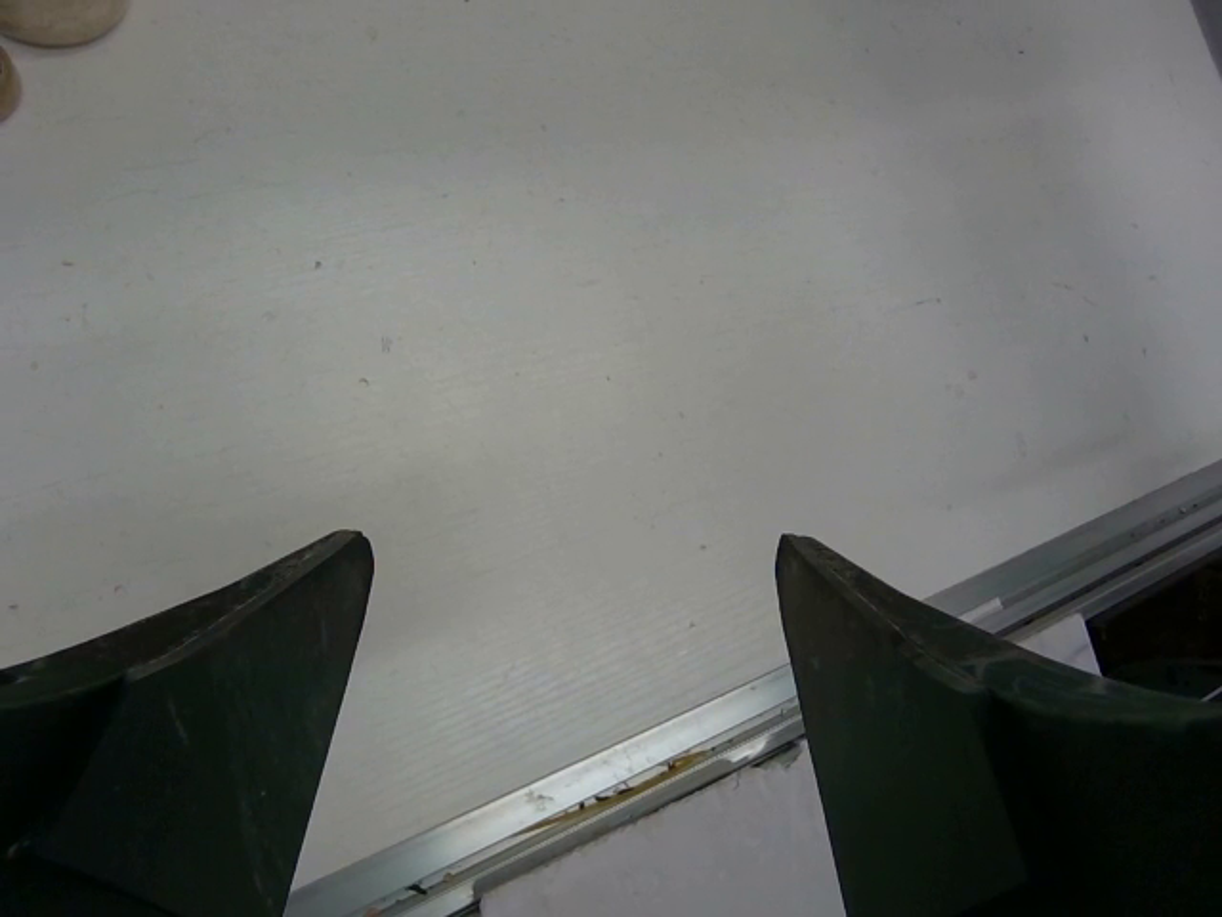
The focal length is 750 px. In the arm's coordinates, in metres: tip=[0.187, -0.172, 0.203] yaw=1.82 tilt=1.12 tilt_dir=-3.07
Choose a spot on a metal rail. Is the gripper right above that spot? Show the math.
Metal rail: at (764, 698)
Spot straight below the gripper: (435, 586)
Gap right in the picture ≈ 0.161 m
Gap up in the picture ≈ -0.051 m
Picture right, in the arm's axes = (cos(yaw), sin(yaw)) = (cos(1.82), sin(1.82)) = (-0.247, 0.969)
Picture up, in the arm's axes = (-sin(yaw), cos(yaw)) = (-0.969, -0.247)
Move = gap right × picture right + gap up × picture up = 0.161 × (-0.247, 0.969) + (-0.051) × (-0.969, -0.247) = (0.010, 0.169) m
New position = tip + move = (0.187, -0.172) + (0.010, 0.169) = (0.197, -0.003) m
Length of the move = √(0.010² + 0.169²) = 0.169 m
Lined up (within 0.02 m)? 0.169 ≥ 0.02, so no
